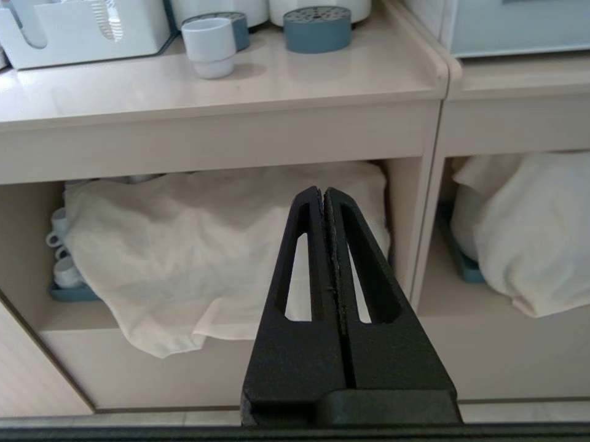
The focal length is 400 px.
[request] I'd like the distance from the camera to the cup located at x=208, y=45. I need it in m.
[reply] 0.581 m
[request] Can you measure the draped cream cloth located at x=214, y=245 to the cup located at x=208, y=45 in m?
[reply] 0.394 m
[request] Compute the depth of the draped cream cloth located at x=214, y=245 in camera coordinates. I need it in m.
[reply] 0.825 m
